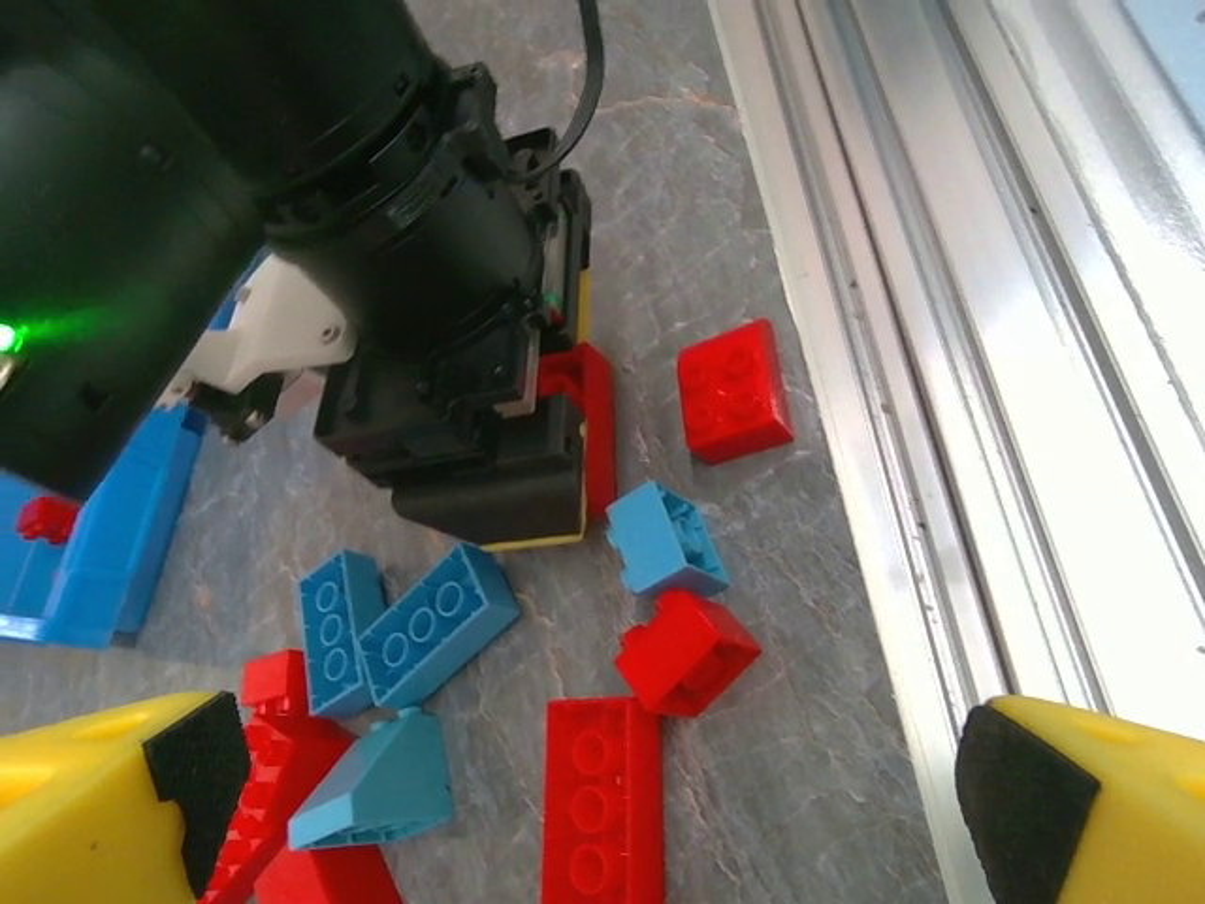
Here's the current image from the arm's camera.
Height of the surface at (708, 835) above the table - 0.0 cm
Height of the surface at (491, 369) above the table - 10.4 cm
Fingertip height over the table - 14.3 cm
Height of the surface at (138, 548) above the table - 2.5 cm
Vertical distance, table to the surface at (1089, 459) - 0.0 cm
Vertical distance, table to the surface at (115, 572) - 3.2 cm
